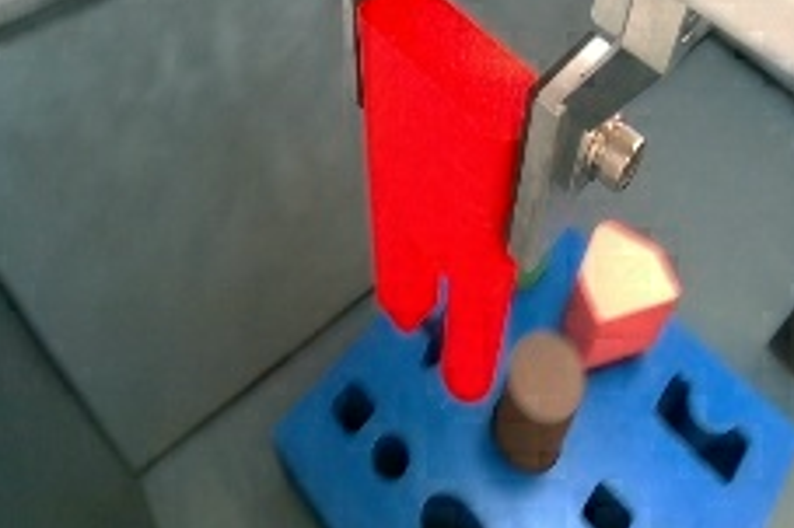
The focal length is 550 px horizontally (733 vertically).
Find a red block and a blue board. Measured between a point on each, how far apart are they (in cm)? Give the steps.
Red block: at (627, 288), depth ≈ 31.3 cm
Blue board: at (666, 487), depth ≈ 31.2 cm
Gap in the image plane ≈ 8.9 cm
Depth gap = 31.3 - 31.2 = 0.1 cm
Distance = √(gap in the image plane² + depth gap²) = √(8.9² + 0.1²) = 8.9 cm
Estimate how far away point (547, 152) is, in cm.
10.6
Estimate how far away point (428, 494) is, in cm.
30.7
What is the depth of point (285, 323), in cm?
39.3
